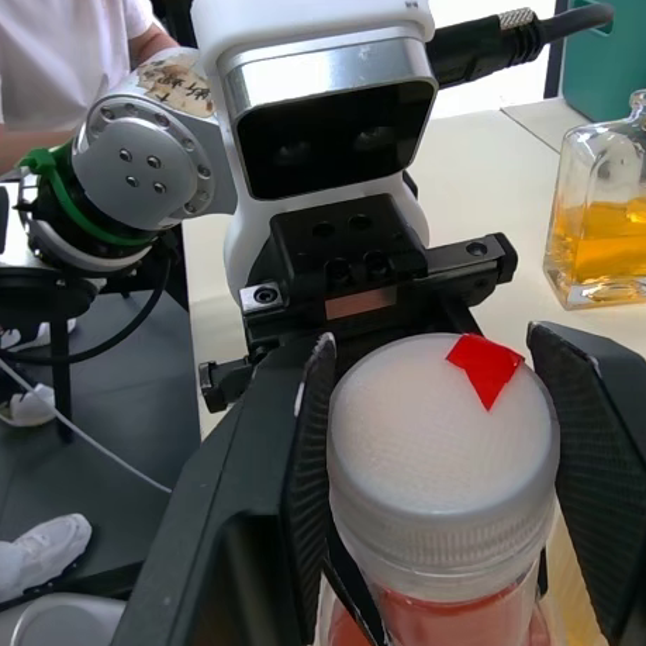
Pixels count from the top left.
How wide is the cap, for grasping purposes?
Side to side, the width of the cap is about 3.3 centimetres.
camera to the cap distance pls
Looking through the camera, the cap is about 8.1 centimetres away.
